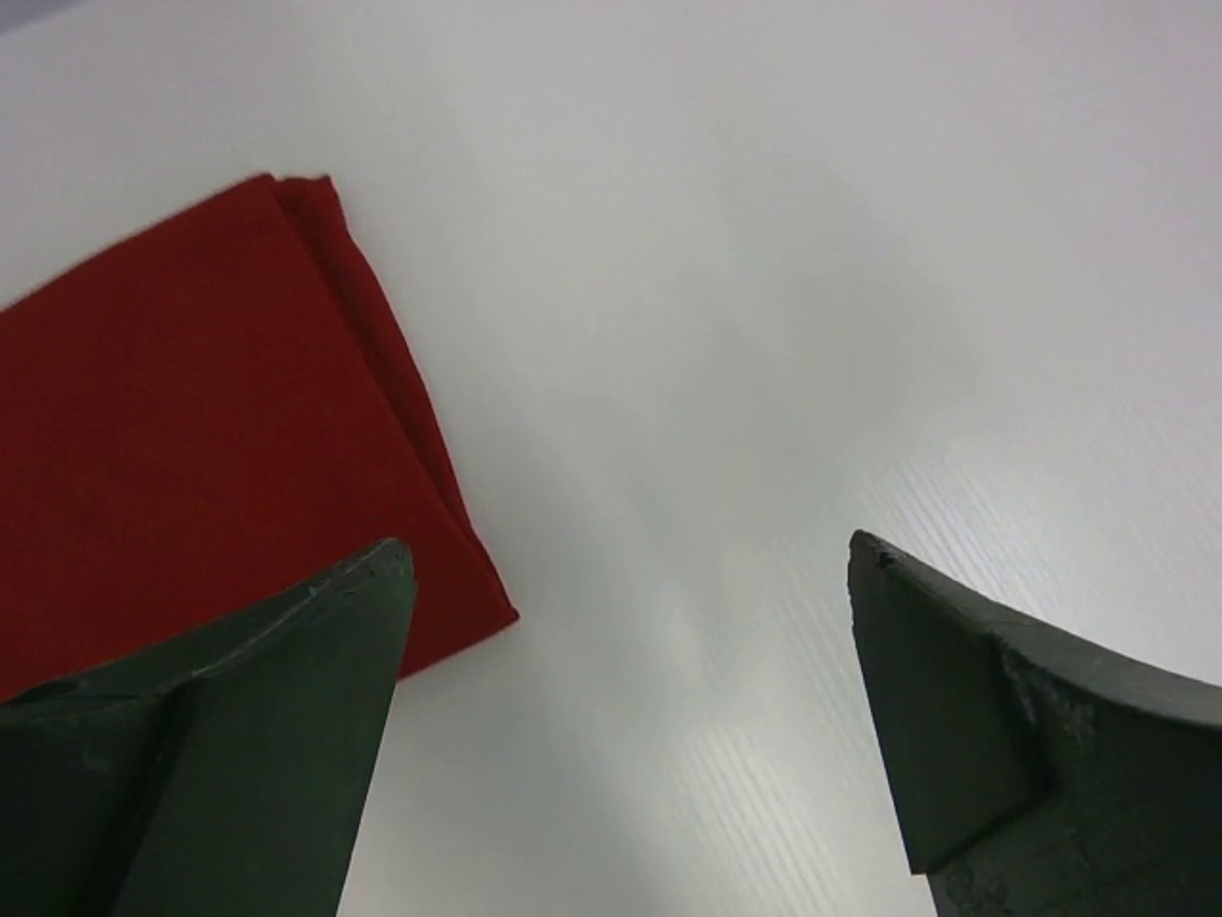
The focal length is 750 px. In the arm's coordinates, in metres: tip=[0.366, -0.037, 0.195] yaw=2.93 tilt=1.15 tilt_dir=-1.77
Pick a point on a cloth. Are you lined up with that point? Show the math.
Cloth: pixel (218, 425)
Where the gripper would land, going straight down: (643, 616)
Gap right in the image: about -0.172 m
Gap up in the image: about 0.074 m
Image right, in the arm's axes = (cos(yaw), sin(yaw)) = (cos(2.93), sin(2.93)) = (-0.978, 0.210)
Image up, in the arm's axes = (-sin(yaw), cos(yaw)) = (-0.210, -0.978)
Move = gap right * image right + gap up * image up = -0.172 * (-0.978, 0.210) + 0.074 * (-0.210, -0.978) = (0.153, -0.108) m
Target = tip + move = (0.366, -0.037) + (0.153, -0.108) = (0.519, -0.145) m
Length of the move = sqrt(0.153^2 + (-0.108)^2) = 0.187 m
Lined up (within 0.02 m)? 0.187 >= 0.02, so no
